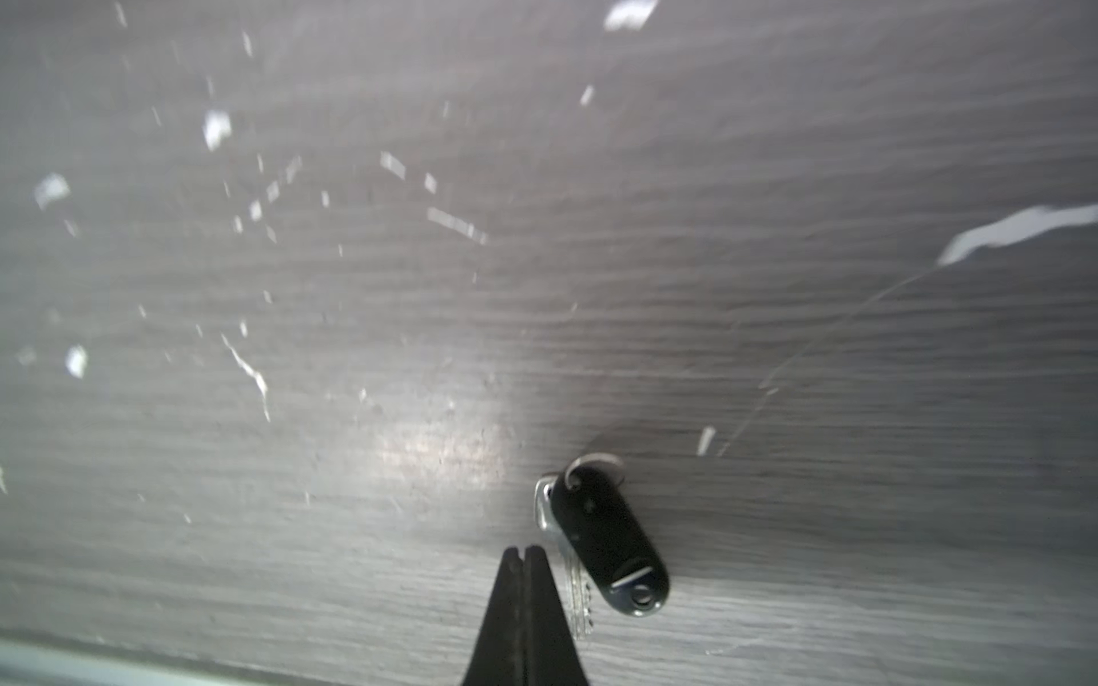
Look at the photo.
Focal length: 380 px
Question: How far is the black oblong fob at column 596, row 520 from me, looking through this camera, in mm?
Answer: about 117 millimetres

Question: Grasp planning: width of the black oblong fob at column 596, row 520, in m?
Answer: about 0.021 metres

